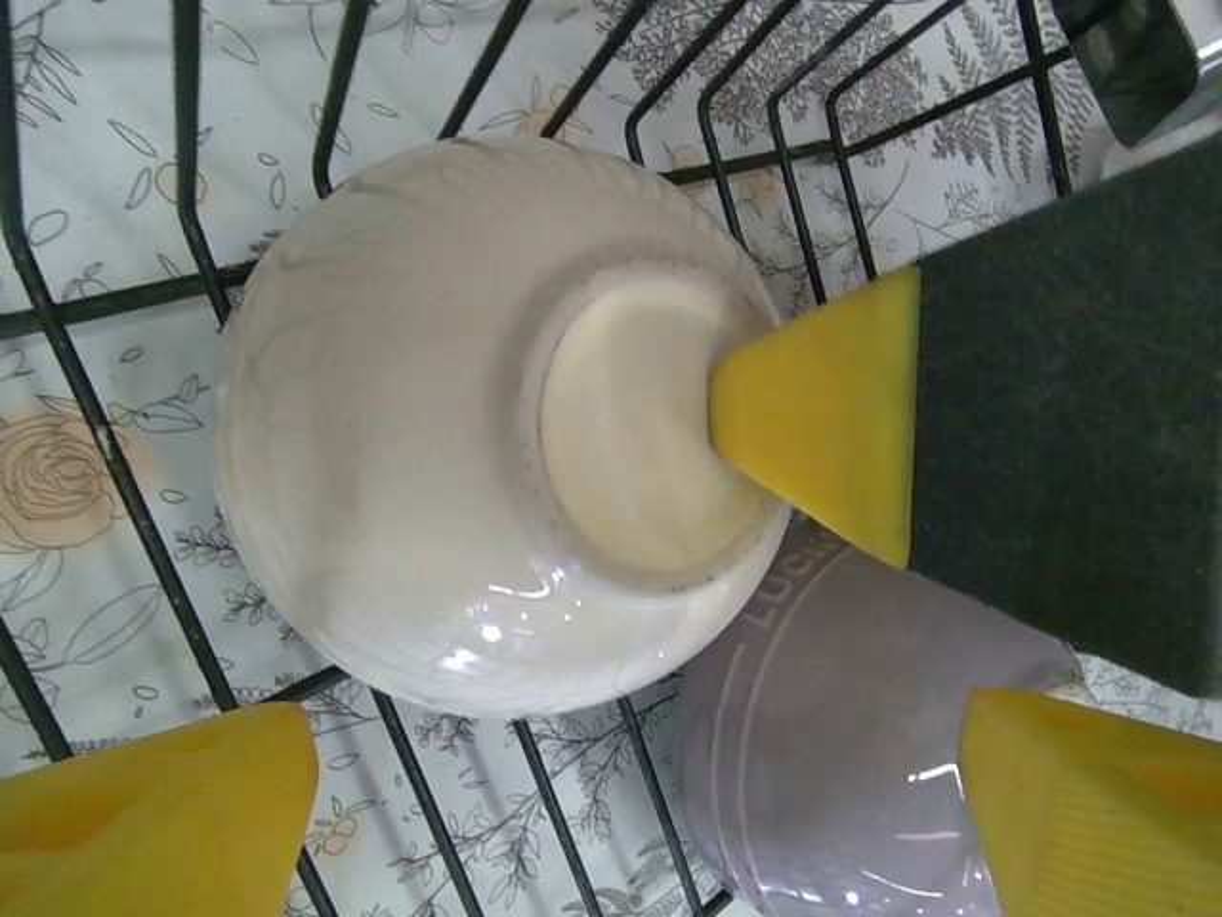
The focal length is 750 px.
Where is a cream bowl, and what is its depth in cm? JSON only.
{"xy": [401, 421], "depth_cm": 9.7}
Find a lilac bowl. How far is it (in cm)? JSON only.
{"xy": [839, 765], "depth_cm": 15.9}
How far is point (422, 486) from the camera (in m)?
0.098
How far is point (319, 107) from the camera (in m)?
0.169
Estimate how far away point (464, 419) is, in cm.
9.6
